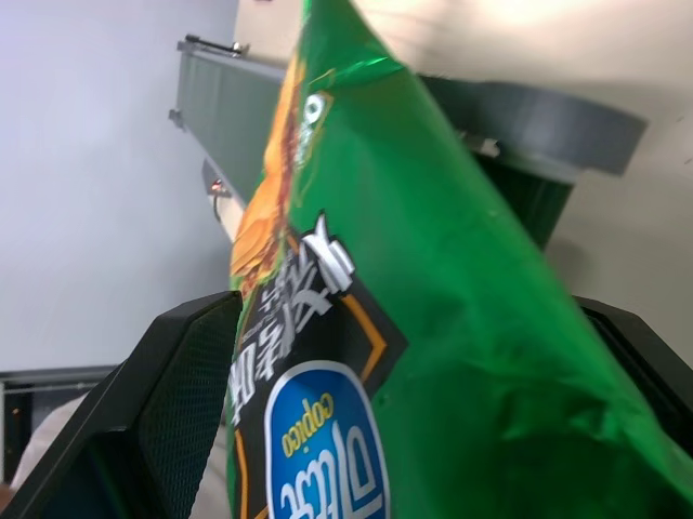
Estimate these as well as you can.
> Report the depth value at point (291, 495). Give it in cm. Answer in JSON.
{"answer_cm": 9.5}
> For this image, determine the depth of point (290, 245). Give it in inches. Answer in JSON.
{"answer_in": 4.5}
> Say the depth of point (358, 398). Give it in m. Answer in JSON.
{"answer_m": 0.081}
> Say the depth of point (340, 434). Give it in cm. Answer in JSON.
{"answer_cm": 8.4}
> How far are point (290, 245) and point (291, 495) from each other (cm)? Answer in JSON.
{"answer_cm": 6.0}
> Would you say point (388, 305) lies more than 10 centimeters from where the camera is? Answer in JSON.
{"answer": false}
